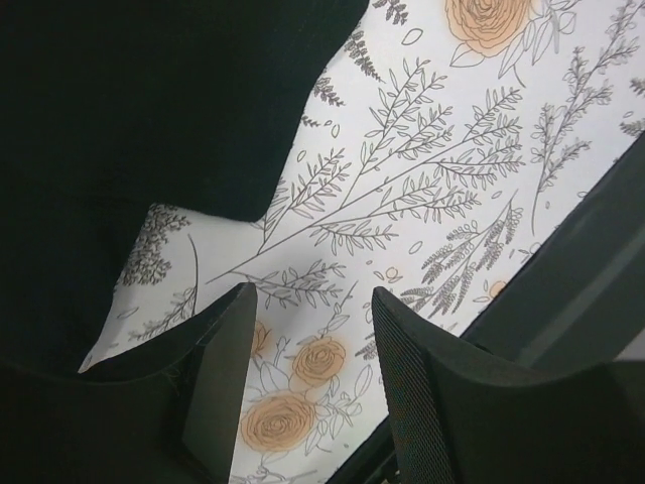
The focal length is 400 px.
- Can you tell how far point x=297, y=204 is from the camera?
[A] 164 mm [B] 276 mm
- A
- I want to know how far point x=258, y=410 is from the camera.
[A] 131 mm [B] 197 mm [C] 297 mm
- B
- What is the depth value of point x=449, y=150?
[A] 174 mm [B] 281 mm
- A
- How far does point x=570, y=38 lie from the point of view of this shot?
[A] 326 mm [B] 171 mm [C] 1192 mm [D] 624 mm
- B
